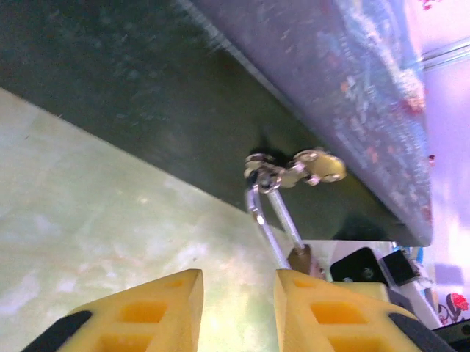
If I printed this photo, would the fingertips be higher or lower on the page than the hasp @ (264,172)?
lower
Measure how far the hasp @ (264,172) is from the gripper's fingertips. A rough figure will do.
3 centimetres
